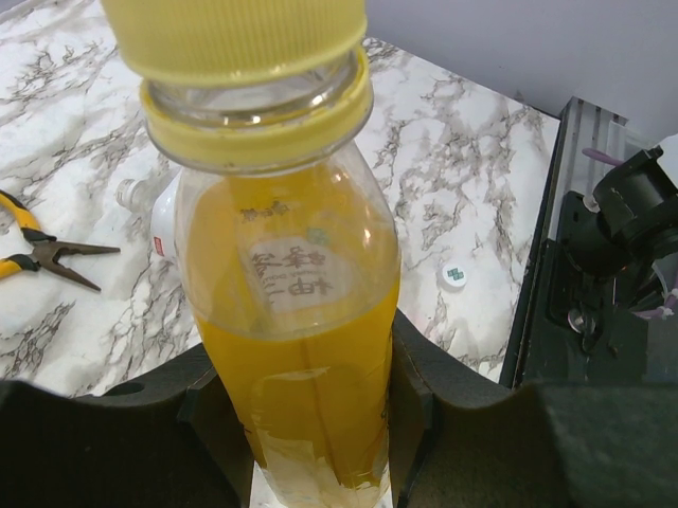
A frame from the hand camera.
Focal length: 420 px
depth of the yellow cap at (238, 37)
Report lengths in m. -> approximately 0.048 m
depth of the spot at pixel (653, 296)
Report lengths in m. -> approximately 0.478 m
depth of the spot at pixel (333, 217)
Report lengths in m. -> approximately 0.073 m
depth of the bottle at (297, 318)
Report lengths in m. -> approximately 0.077 m
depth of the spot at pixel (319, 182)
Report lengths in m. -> approximately 0.070 m
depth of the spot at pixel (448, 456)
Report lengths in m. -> approximately 0.061 m
